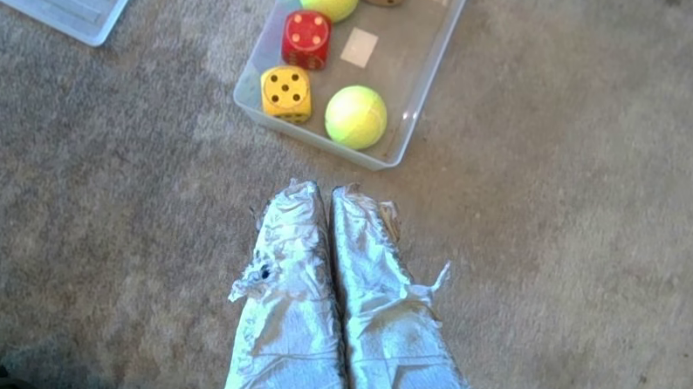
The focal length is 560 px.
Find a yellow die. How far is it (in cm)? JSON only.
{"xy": [284, 89], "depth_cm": 59.7}
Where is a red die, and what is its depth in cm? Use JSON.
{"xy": [307, 26], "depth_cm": 59.9}
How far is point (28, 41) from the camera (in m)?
0.666
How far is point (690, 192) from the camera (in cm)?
62.7
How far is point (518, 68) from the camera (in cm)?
64.3
